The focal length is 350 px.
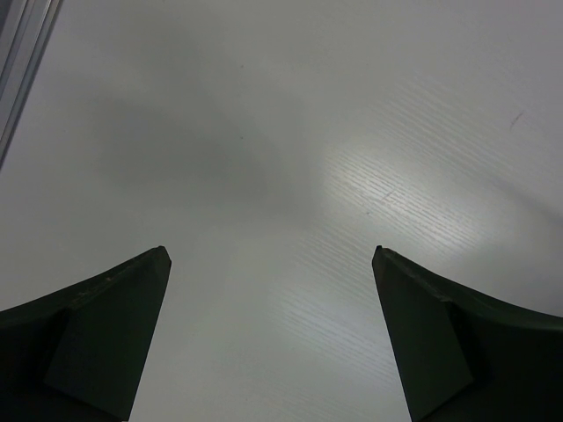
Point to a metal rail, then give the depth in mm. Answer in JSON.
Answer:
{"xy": [22, 53], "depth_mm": 260}

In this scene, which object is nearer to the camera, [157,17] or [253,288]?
[157,17]

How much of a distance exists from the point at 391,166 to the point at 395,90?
2.29 inches

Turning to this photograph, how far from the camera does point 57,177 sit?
28.0 cm

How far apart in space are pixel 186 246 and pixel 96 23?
183 millimetres

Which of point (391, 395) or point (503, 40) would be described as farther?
point (391, 395)

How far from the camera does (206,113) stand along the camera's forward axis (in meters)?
0.267

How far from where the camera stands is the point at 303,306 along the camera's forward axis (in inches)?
11.93

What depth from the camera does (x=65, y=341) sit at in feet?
0.259

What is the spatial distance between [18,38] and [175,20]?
12.2cm

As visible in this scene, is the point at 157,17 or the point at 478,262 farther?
the point at 478,262

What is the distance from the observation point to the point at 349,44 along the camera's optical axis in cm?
25.4

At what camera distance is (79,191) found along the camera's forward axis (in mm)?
282

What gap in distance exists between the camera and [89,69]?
0.854ft

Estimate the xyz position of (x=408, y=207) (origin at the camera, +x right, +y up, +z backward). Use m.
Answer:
(0.101, 0.003, -0.281)

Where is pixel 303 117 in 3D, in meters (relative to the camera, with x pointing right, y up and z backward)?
(0.015, 0.073, -0.266)

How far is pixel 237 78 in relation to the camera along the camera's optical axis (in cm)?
26.1

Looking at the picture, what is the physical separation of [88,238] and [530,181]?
36.8 centimetres
